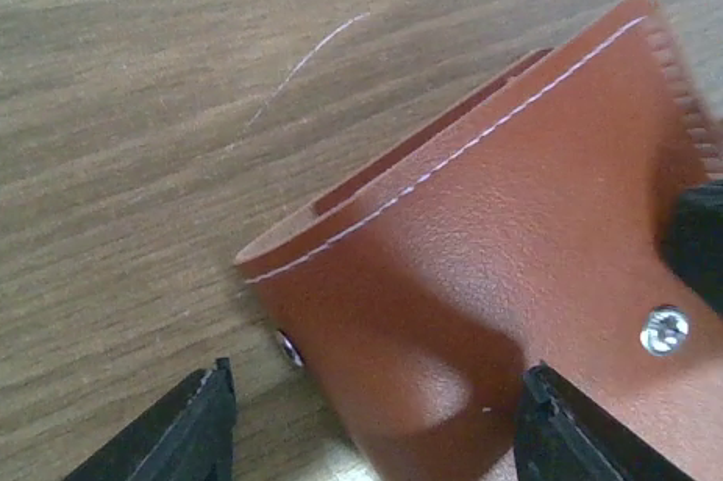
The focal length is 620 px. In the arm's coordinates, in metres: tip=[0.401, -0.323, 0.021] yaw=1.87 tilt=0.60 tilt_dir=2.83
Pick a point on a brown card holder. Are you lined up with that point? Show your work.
Brown card holder: pixel (489, 250)
Where the gripper would land if lowered straight down: (369, 407)
Error right in the image ~ 0.015 m
Error up in the image ~ 0.025 m
Image right, in the arm's axes = (cos(yaw), sin(yaw)) = (cos(1.87), sin(1.87)) = (-0.295, 0.956)
Image up, in the arm's axes = (-sin(yaw), cos(yaw)) = (-0.956, -0.295)
Move = error right * image right + error up * image up = 0.015 * (-0.295, 0.956) + 0.025 * (-0.956, -0.295) = (-0.028, 0.007) m
Target = tip + move = (0.401, -0.323) + (-0.028, 0.007) = (0.373, -0.316) m
Distance to move = sqrt((-0.028)**2 + 0.007**2) = 0.029 m
Lined up (within 0.02 m)? 0.029 >= 0.02, so no
